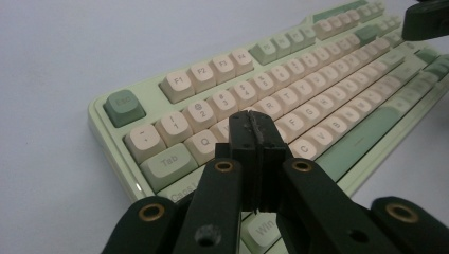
Give the depth of the key at (172, 125) relative to the camera. No need to be exact.
14 centimetres.
Along the viewing direction, how far away is the keyboard? No need to be exact.
20 centimetres.
Can you estimate how far the keyboard at (345, 83) is from the key at (172, 125)? No need to be exact.
Around 15 centimetres, point to point.
